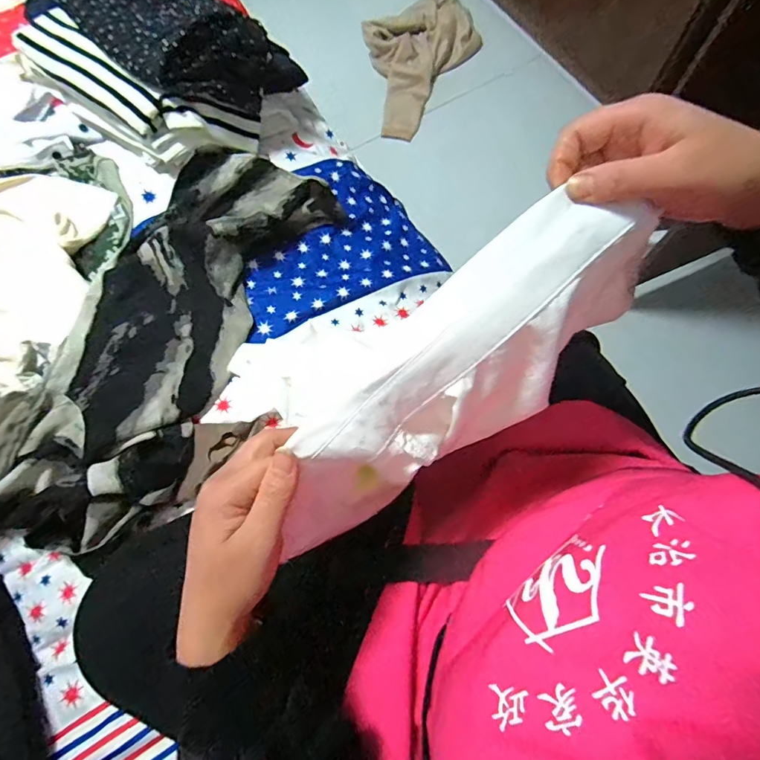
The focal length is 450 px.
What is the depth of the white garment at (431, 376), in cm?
27.4
